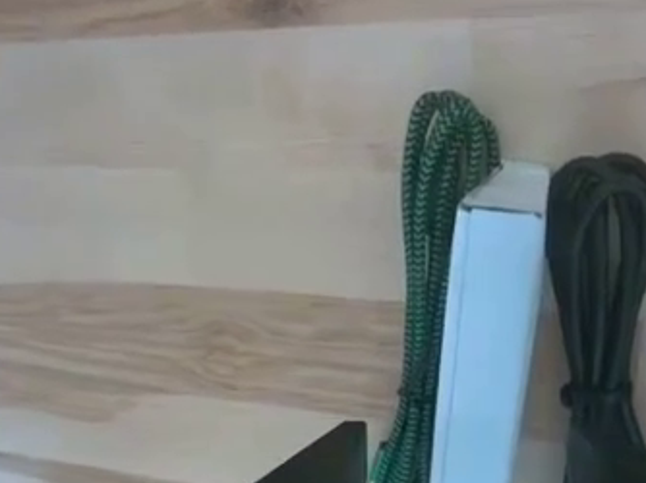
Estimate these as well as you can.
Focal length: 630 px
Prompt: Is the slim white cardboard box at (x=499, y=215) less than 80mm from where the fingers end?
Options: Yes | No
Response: Yes

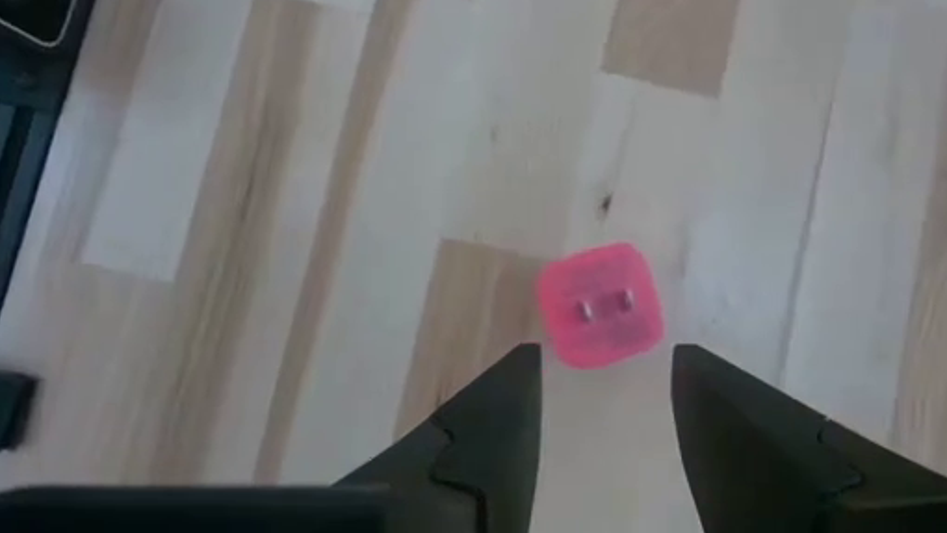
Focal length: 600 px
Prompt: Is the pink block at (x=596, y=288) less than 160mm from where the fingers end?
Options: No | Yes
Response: Yes

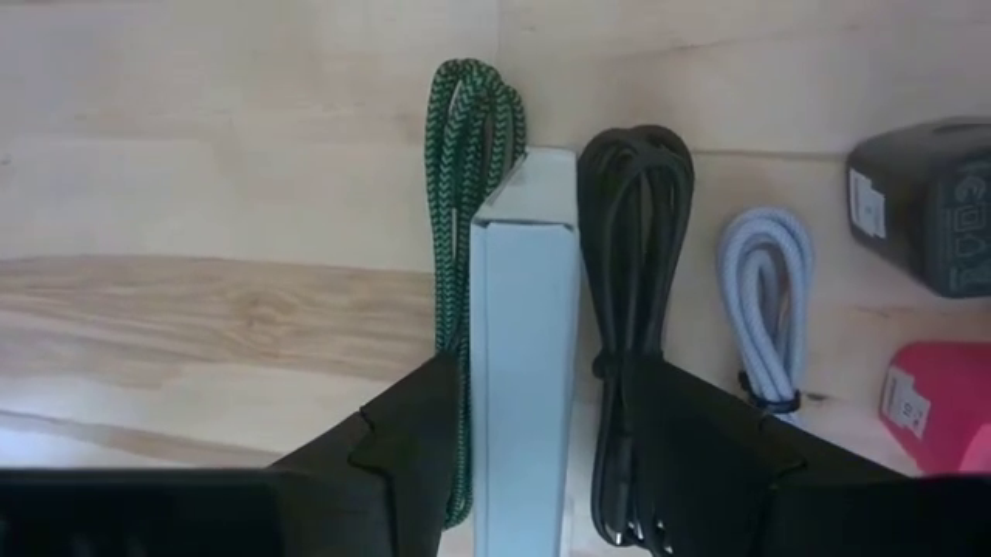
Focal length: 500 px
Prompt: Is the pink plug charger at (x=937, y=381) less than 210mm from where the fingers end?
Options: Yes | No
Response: Yes

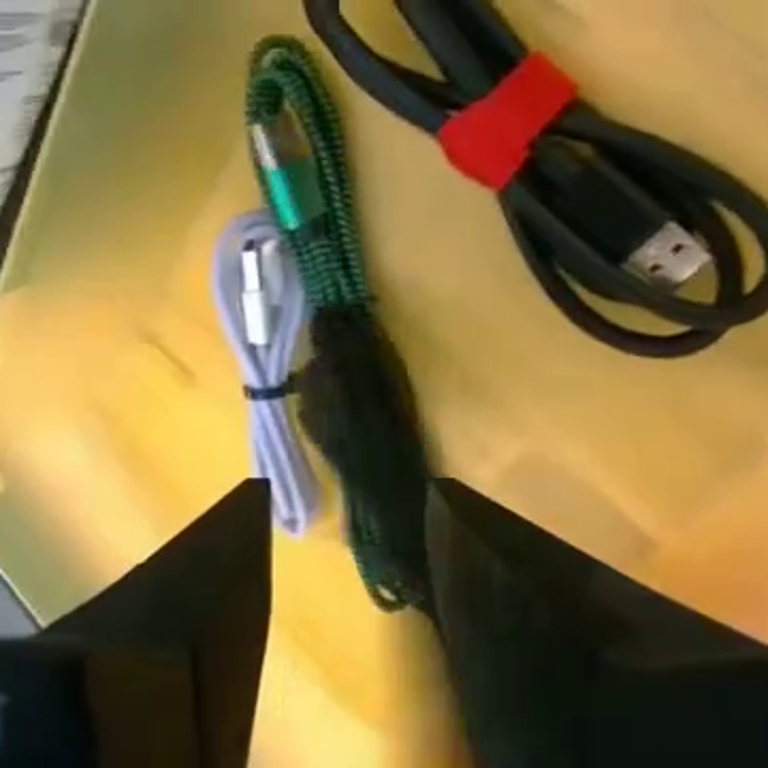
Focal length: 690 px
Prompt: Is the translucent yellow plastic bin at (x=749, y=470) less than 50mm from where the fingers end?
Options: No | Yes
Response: No

